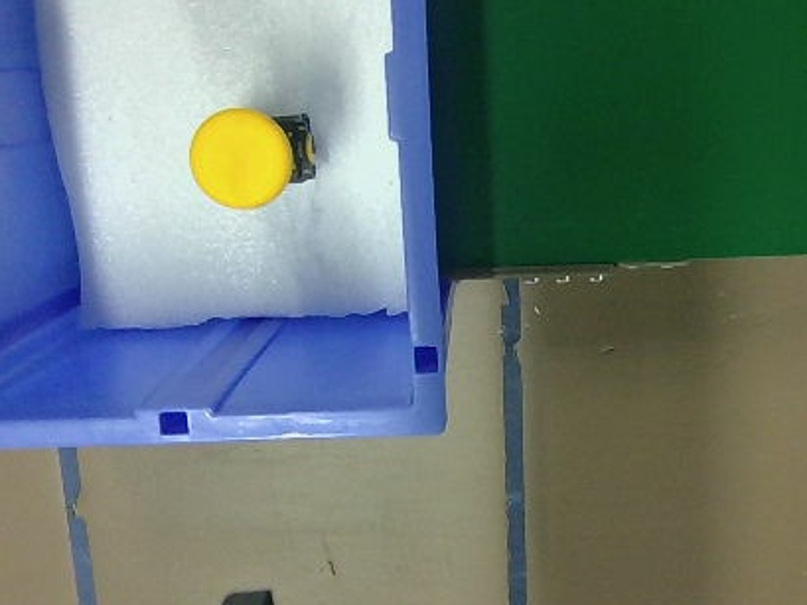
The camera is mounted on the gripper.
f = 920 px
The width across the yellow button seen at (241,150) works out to 3.9 centimeters.
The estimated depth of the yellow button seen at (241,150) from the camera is 35.0 centimeters.
